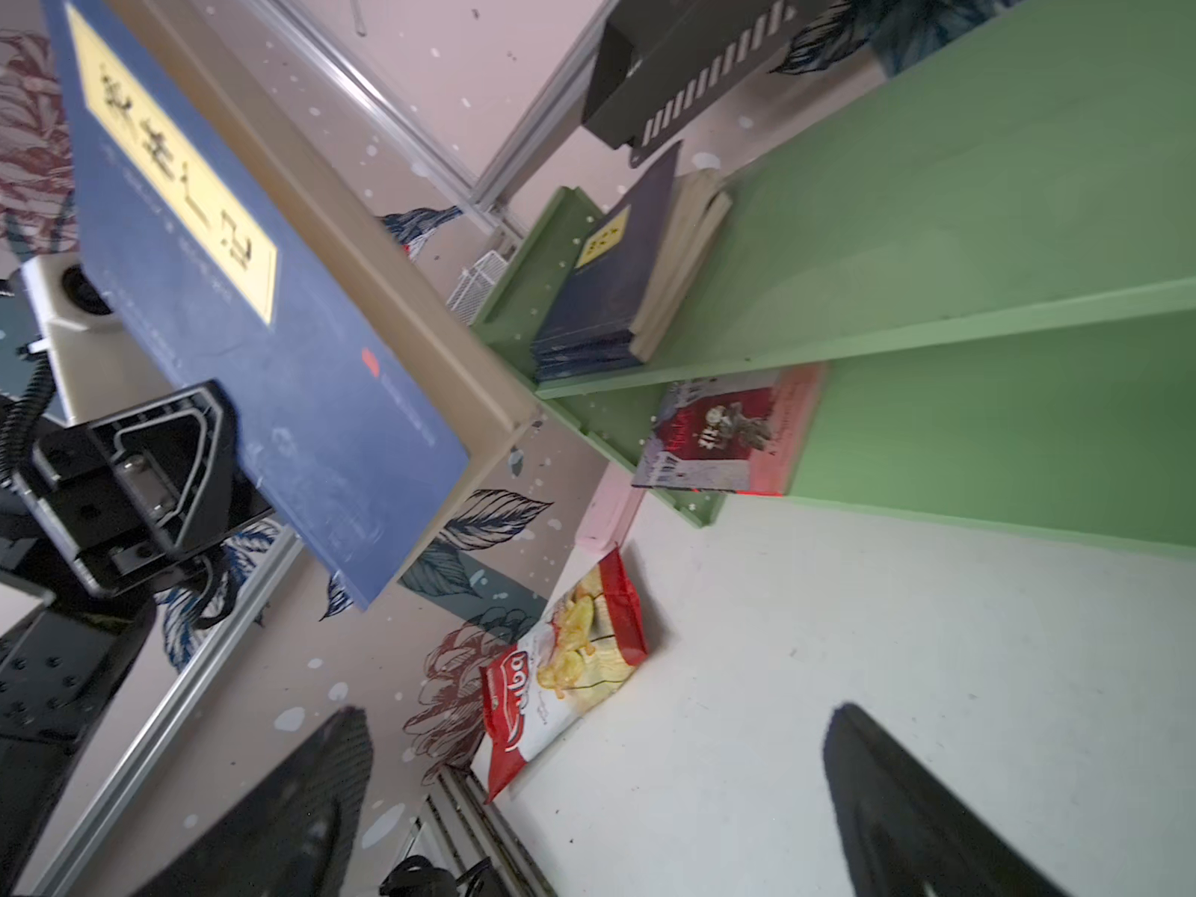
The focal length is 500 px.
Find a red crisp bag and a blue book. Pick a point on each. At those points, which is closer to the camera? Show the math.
Red crisp bag: at (568, 664), depth ≈ 59.4 cm
Blue book: at (235, 306), depth ≈ 16.6 cm
Compare the depths: 16.6 < 59.4
Closer to the camera: blue book
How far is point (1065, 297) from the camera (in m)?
0.153
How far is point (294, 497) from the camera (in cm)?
20.1
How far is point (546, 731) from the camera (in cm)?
58.6
